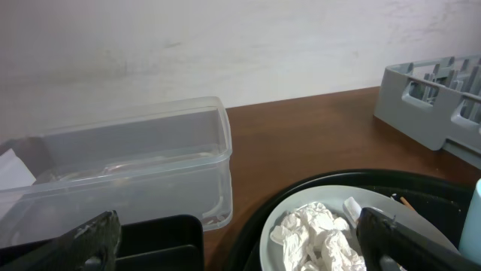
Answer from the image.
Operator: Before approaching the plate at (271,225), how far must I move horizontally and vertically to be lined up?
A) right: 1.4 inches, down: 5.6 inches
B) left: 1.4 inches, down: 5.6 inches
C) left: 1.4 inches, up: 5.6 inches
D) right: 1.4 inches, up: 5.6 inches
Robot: A)
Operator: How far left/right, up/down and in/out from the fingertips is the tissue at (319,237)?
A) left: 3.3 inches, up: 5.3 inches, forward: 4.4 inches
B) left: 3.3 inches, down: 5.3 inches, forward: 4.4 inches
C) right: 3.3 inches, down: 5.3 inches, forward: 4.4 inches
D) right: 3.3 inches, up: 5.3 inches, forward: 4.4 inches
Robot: C)
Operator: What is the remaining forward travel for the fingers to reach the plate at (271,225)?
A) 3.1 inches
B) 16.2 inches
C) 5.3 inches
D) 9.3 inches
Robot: C)
